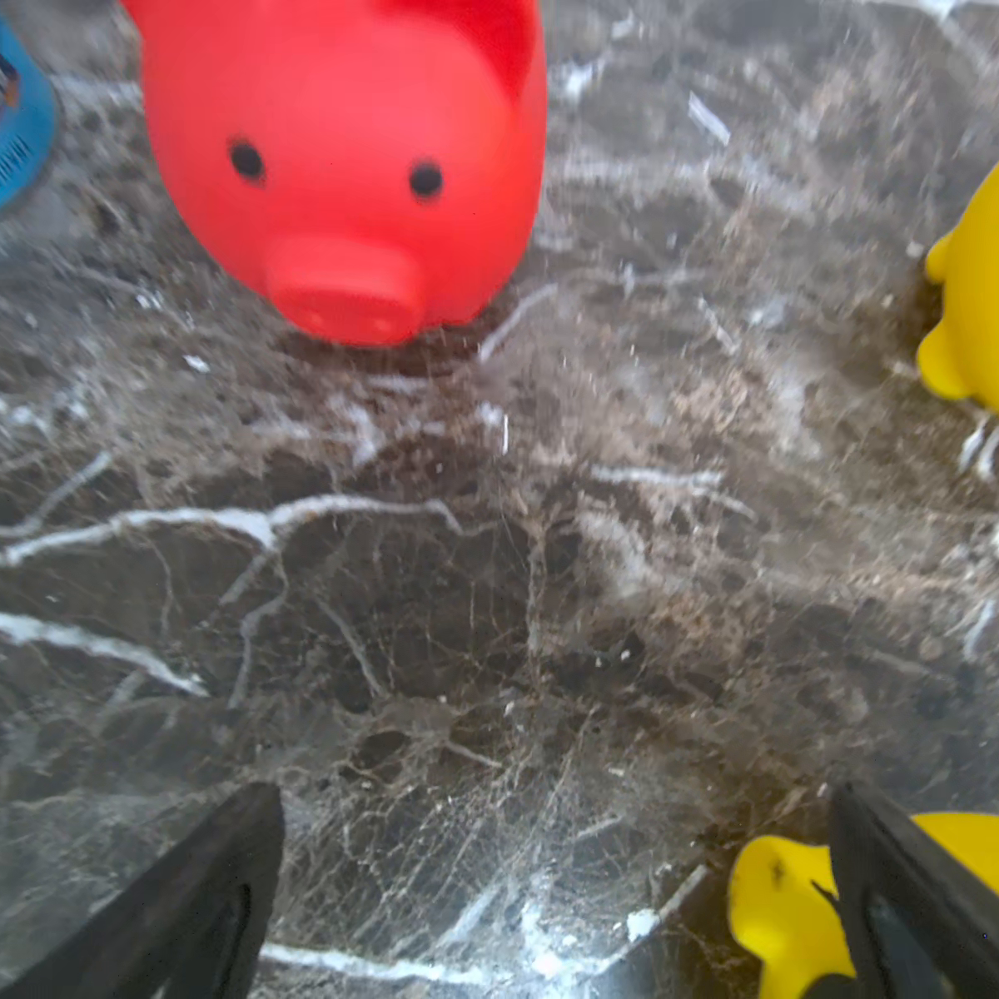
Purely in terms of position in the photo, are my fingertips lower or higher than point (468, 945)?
The fingertips are higher in the photo.

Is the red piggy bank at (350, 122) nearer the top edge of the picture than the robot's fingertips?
Yes.

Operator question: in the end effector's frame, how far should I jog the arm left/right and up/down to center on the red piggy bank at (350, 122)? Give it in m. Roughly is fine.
You'd move 0.04 m left and 0.10 m up.

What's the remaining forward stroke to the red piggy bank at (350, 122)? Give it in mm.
Estimated 71 mm.

